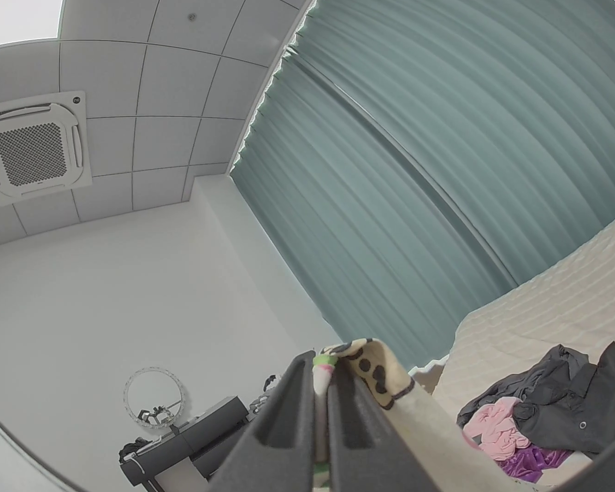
**Along the viewing direction, how far away is the spot at (125, 88)?**
~1.28 m

**At what distance from the camera does the spot at (131, 251) appear?**
~2.11 m

**The spot at (144, 75) is how far from the camera?**
~1.30 m

**depth of the spot at (168, 217)**
~2.54 m

**farther from camera: the spot at (110, 287) than the spot at (526, 250)?**
Yes

